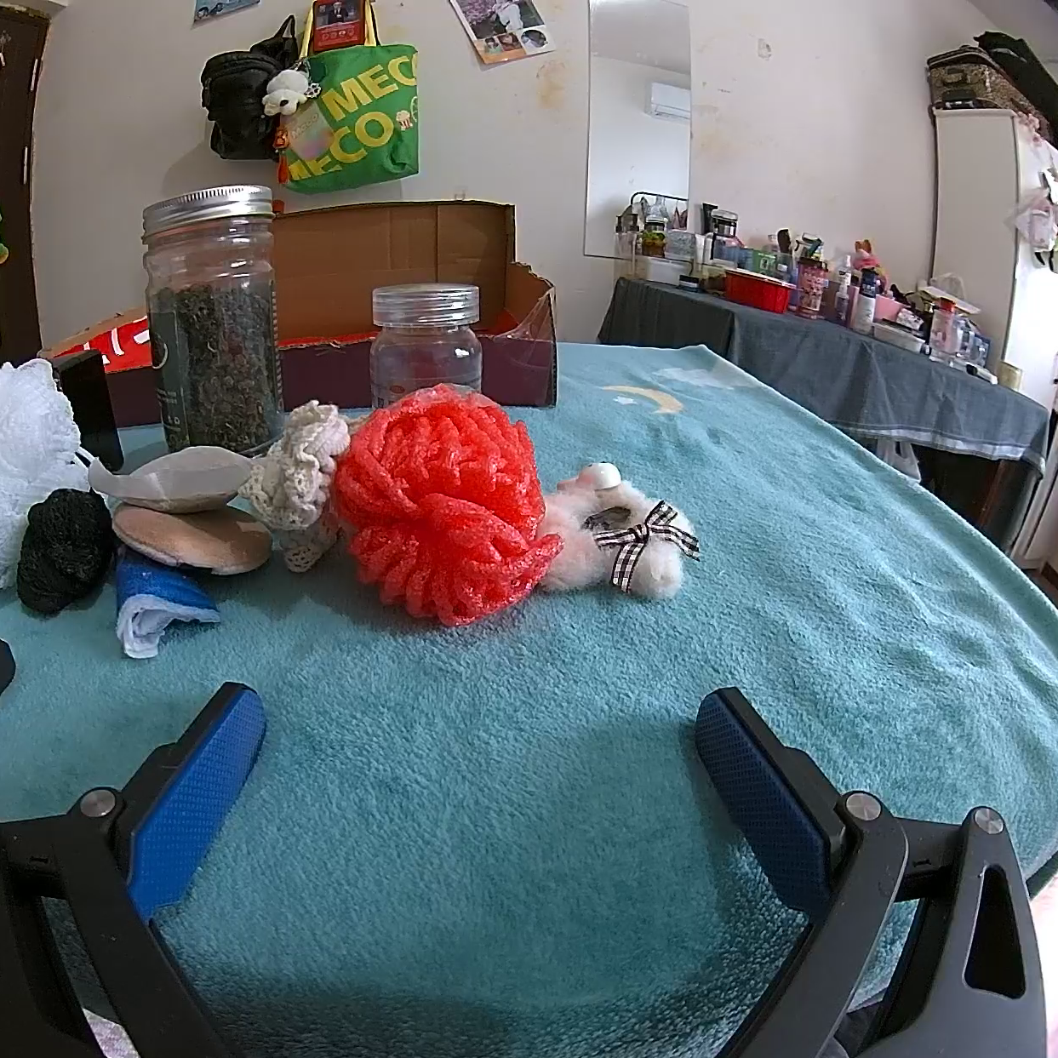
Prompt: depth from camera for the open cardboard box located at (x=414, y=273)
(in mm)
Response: 482 mm

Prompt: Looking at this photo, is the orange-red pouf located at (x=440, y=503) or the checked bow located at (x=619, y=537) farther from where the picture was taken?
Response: the checked bow

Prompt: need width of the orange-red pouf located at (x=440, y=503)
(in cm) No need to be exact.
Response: 5 cm

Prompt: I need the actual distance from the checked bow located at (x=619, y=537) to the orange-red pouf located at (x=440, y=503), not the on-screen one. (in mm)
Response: 59 mm

